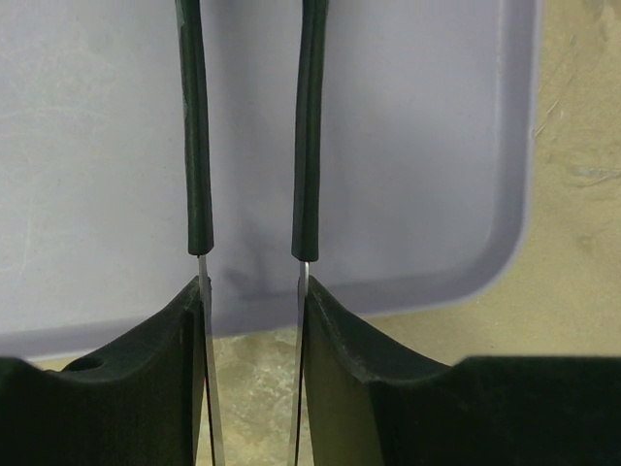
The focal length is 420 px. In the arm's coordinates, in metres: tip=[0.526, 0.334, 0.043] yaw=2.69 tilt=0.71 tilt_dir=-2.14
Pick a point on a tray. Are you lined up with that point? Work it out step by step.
Tray: pixel (13, 194)
Spot straight below the gripper: (250, 269)
Offset right in the image ≈ -0.087 m
Offset up in the image ≈ 0.031 m
Image right, in the arm's axes = (cos(yaw), sin(yaw)) = (cos(2.69), sin(2.69)) = (-0.900, 0.436)
Image up, in the arm's axes = (-sin(yaw), cos(yaw)) = (-0.436, -0.900)
Move = offset right × image right + offset up × image up = -0.087 × (-0.900, 0.436) + 0.031 × (-0.436, -0.900) = (0.065, -0.066) m
Target = tip + move = (0.526, 0.334) + (0.065, -0.066) = (0.591, 0.268) m
Distance to move = √(0.065² + (-0.066)²) = 0.093 m
Lined up (within 0.02 m)? 0.093 ≥ 0.02, so no
